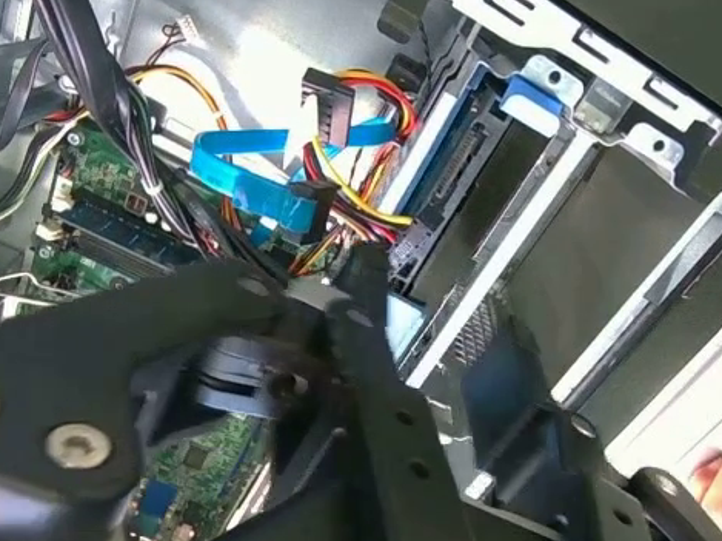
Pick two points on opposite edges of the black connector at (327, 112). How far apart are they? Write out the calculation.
Real span ≈ 1.9 cm
Edges: (327, 74), (327, 144)
Apparent span = 144 − 74 = 70 px
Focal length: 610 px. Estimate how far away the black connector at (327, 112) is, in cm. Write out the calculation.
Depth = focal length × real span ÷ apparent span = 610 × 1.9 ÷ 70 = 16.6 cm
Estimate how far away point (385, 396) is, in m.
0.094
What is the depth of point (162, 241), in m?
0.328
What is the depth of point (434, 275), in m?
0.201
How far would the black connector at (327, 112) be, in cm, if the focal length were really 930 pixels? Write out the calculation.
Depth = focal length × real span ÷ apparent span = 930 × 1.9 ÷ 70 = 25.2 cm
